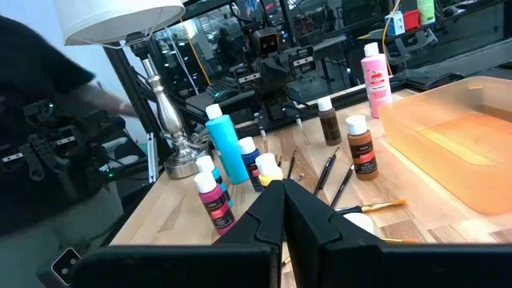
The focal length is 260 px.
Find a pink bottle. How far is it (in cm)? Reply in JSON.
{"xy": [374, 61], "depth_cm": 54.6}
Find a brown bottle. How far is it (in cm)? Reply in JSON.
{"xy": [360, 136], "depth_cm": 37.7}
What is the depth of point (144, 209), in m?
0.57
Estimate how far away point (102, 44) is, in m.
0.57
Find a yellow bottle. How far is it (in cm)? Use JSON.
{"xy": [270, 172], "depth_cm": 35.5}
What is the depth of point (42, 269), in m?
0.38
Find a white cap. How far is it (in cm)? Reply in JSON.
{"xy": [203, 179], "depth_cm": 36.7}
